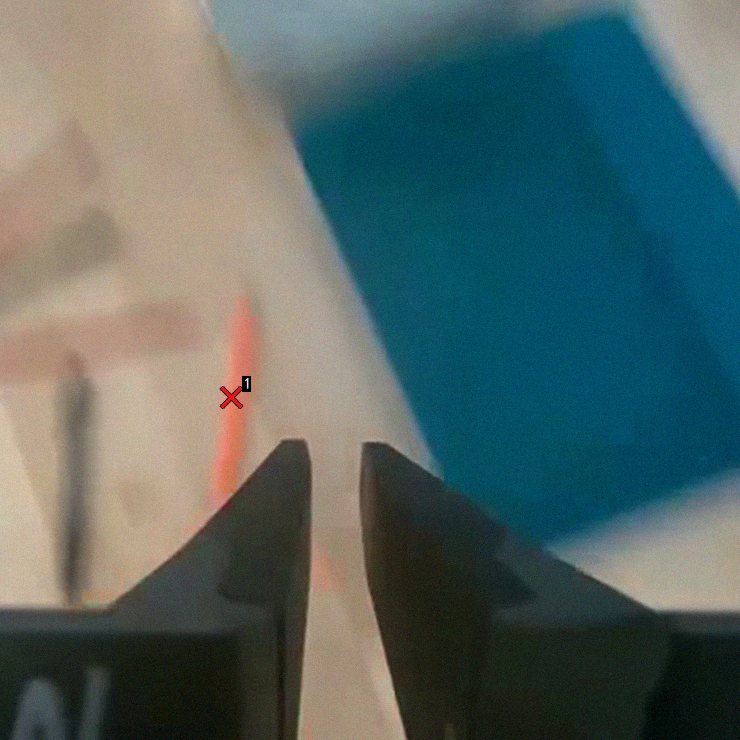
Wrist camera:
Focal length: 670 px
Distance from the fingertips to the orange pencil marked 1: eleven inches.
